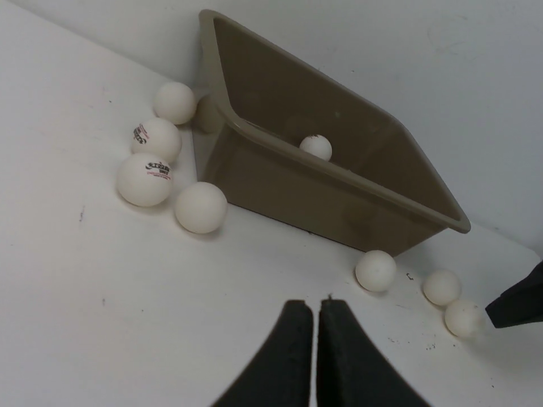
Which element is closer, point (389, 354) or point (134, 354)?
point (134, 354)

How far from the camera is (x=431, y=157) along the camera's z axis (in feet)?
2.42

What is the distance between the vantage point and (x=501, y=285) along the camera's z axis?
2.424 ft

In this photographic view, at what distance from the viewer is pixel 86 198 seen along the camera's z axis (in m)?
0.38

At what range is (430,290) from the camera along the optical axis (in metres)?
0.56

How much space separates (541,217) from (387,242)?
0.49 metres

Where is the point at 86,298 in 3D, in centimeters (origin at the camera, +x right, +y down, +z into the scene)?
(-11.0, 5.7, 31.5)

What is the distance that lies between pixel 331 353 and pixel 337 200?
38.3 cm

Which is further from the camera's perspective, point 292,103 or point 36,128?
point 292,103

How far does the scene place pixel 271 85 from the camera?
0.60 meters

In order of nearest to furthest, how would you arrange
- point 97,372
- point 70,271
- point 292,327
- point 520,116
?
point 292,327 → point 97,372 → point 70,271 → point 520,116

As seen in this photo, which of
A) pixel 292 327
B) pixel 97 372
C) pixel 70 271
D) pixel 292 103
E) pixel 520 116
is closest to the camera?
pixel 292 327

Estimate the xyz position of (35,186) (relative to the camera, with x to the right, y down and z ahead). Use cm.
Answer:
(-15.7, -1.1, 35.6)

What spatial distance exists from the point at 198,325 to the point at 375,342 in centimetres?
18.4

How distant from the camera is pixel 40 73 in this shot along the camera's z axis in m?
0.45

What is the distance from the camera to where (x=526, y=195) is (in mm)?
827

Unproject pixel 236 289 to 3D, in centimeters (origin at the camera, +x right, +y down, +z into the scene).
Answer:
(-2.7, 6.6, 39.7)

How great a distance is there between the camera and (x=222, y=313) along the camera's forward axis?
37.0 centimetres

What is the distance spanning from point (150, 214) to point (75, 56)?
203 millimetres

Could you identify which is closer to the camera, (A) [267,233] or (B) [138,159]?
(B) [138,159]

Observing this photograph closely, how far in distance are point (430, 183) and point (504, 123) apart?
212 mm

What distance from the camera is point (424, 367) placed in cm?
47.2

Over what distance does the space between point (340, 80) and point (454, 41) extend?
0.15 m
